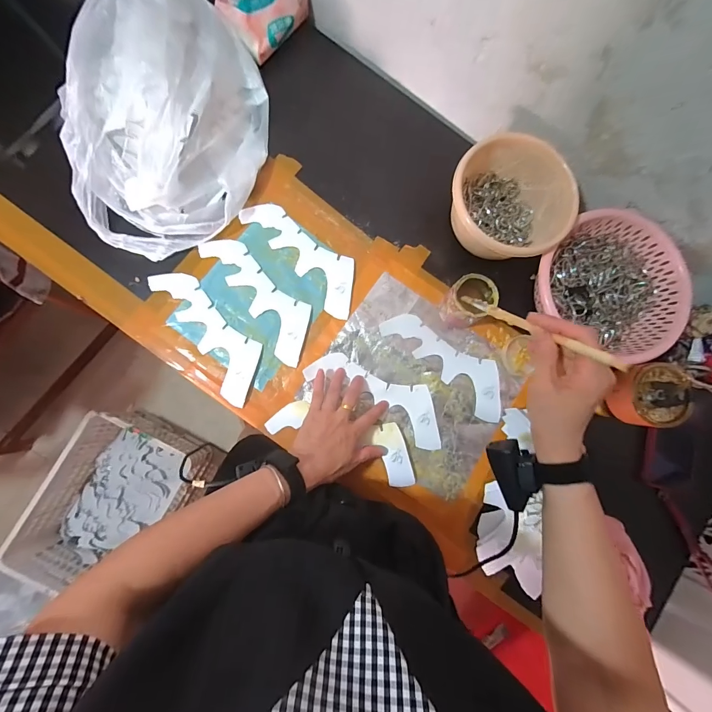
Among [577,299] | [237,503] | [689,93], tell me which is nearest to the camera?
[237,503]

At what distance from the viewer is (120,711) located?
0.548 feet

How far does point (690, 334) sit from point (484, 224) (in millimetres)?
331

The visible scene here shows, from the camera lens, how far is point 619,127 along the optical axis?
1.528 ft

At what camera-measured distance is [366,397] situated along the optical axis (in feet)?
1.775

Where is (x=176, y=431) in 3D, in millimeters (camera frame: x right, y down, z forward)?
(-569, 240, 1146)

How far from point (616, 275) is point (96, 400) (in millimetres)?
1392

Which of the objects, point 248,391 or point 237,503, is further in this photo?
point 248,391

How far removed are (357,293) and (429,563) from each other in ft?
1.217

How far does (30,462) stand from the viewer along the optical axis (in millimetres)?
1143

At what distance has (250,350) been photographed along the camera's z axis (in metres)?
0.529

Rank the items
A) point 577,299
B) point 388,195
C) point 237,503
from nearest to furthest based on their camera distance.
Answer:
1. point 237,503
2. point 577,299
3. point 388,195

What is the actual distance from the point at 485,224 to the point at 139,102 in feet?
1.651

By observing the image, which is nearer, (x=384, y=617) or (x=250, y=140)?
(x=384, y=617)

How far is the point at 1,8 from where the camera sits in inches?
40.55

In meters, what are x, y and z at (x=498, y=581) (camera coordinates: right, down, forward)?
(0.212, 0.334, 0.534)

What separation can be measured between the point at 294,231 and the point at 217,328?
0.615ft

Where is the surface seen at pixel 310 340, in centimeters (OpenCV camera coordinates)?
(-6.8, -2.3, 54.2)

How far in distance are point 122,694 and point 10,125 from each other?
170.3cm

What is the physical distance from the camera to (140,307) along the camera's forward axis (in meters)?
0.518

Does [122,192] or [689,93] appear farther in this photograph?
[122,192]

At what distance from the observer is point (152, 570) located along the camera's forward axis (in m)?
0.270

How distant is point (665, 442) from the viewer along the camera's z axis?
22.63 inches
